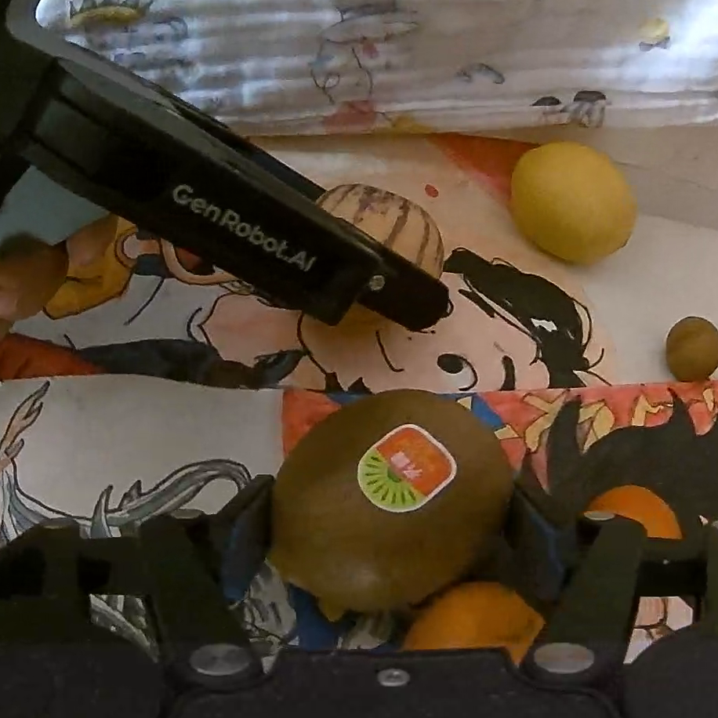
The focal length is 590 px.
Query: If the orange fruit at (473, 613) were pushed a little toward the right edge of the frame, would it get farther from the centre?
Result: yes
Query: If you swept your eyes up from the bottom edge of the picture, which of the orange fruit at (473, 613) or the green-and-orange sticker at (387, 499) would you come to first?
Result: the orange fruit
